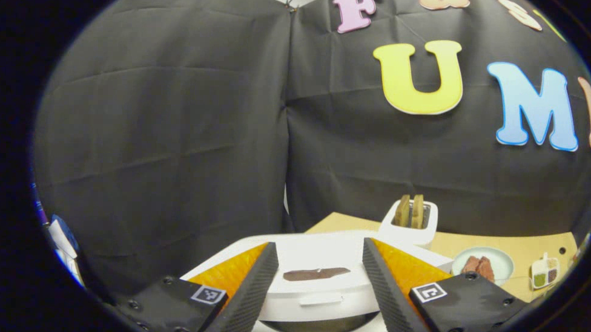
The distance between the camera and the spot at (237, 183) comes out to 86.7 cm.
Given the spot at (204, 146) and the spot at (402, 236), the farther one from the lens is the spot at (204, 146).
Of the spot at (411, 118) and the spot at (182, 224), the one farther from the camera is the spot at (182, 224).
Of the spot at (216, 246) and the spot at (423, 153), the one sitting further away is the spot at (216, 246).
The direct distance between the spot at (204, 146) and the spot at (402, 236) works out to 78.8 cm.
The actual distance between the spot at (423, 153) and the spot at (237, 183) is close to 78.2 cm.
